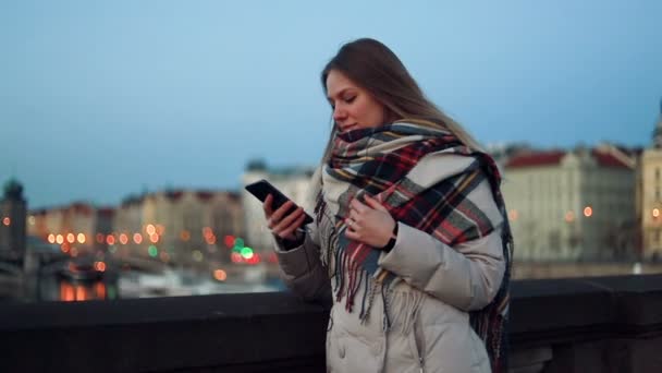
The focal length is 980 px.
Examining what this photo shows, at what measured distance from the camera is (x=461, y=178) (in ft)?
6.72

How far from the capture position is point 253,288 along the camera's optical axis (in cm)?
4944

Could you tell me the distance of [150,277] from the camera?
2346 inches

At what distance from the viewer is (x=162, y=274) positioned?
6450 centimetres

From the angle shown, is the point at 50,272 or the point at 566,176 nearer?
the point at 50,272

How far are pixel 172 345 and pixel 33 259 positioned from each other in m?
39.6

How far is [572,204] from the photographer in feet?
235

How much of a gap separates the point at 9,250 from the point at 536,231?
64.4 m

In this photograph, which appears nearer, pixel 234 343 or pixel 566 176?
pixel 234 343

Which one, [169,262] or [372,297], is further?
[169,262]

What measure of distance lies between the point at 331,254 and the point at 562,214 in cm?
7160

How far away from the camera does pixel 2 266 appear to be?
3134cm

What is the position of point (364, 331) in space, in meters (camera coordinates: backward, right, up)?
(-2.02, 0.07, -0.30)

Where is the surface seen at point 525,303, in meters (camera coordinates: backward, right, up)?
(-2.93, 0.58, -0.35)

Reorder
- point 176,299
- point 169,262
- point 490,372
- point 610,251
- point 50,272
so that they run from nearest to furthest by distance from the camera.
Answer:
point 490,372
point 176,299
point 50,272
point 610,251
point 169,262

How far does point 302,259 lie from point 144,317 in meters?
0.40

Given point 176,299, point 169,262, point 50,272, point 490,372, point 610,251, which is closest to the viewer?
point 490,372

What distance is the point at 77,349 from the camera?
2023 millimetres

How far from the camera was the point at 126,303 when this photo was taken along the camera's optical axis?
7.89 feet

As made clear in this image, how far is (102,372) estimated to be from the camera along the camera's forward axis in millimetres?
2066

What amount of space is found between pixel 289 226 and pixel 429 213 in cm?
40

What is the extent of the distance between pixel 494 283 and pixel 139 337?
77 cm

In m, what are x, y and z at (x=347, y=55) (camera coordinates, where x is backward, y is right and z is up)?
(-2.22, 0.04, 0.30)
